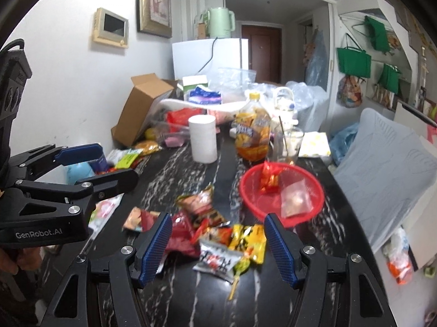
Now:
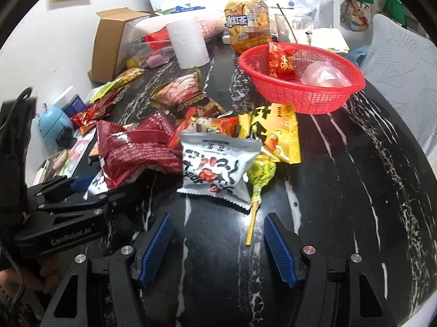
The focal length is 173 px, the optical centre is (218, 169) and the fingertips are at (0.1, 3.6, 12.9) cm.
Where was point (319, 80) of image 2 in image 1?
[291, 202]
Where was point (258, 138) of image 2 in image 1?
[243, 247]
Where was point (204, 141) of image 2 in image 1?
[213, 246]
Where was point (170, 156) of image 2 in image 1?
[191, 248]
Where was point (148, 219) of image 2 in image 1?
[172, 280]
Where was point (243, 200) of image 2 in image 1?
[230, 278]
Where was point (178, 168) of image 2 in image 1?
[194, 255]
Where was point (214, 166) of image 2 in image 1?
[218, 260]
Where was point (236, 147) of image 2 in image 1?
[230, 252]
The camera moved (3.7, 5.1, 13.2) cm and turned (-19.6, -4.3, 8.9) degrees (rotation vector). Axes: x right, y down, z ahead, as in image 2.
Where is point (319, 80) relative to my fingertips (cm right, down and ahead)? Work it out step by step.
Match in image 1: (291, 202)
Lens distortion: too large to triangulate
Depth ≈ 18.2 cm
Right of the camera ≈ 13.8 cm
Down from the camera ≈ -12.2 cm
From the fingertips = (right, down, depth) − fingertips = (13.8, -12.2, 18.2) − (0.1, 3.6, 12.9) = (13.7, -15.8, 5.3) cm
Would the fingertips close on that exact spot? no
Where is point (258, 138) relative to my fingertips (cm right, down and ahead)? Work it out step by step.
Match in image 1: (243, 247)
Lens distortion: too large to triangulate
Depth ≈ 14.4 cm
Right of the camera ≈ 3.5 cm
Down from the camera ≈ -2.7 cm
From the fingertips = (right, down, depth) − fingertips = (3.5, -2.7, 14.4) − (0.1, 3.6, 12.9) = (3.4, -6.3, 1.5) cm
Would the fingertips close on that exact spot? no
